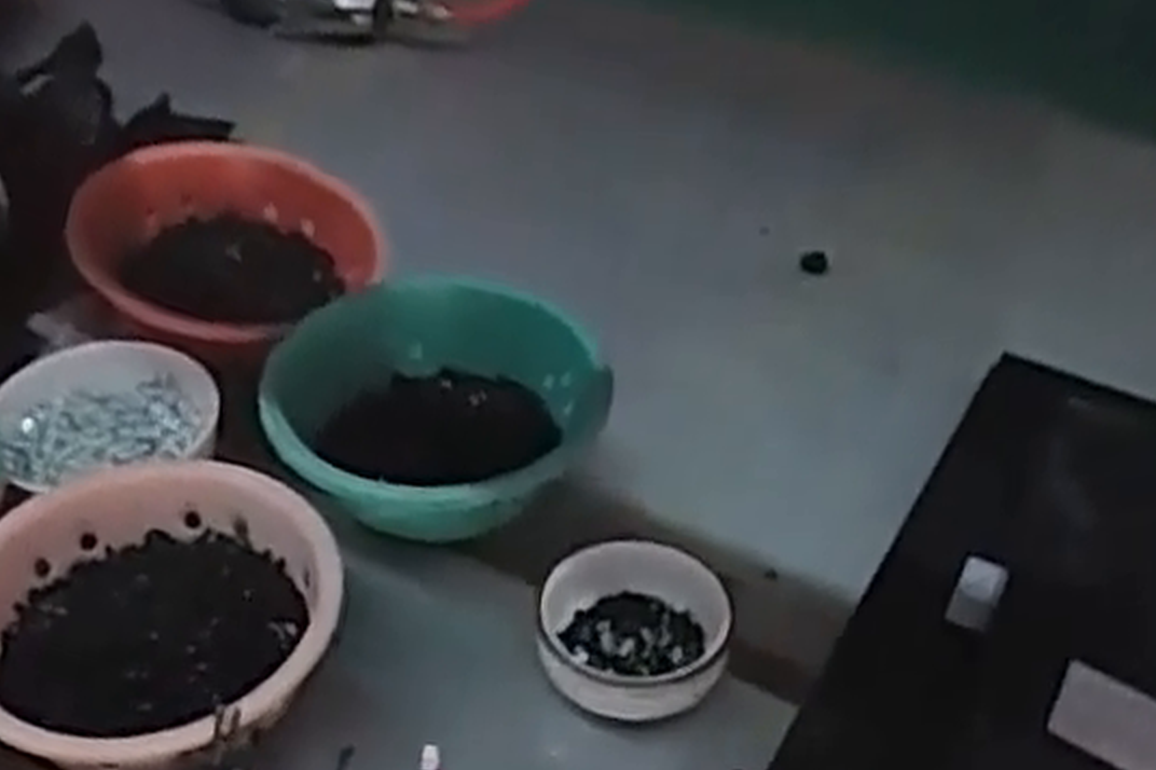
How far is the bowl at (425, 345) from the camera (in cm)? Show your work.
Edge pixels: (258, 405), (612, 405)
Actual size ≈ 19.7 cm
Size in pixels = 612 - 258 = 354 px
Focal length ≈ 1490 px
Distance = focal length · actual size / size in pixels = 1490 · 19.7 / 354 = 82.9 cm
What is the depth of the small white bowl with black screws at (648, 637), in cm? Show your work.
Edge pixels: (537, 631), (731, 631)
Actual size ≈ 9.6 cm
Size in pixels = 731 - 537 = 194 px
Distance = focal length · actual size / size in pixels = 1490 · 9.6 / 194 = 73.7 cm
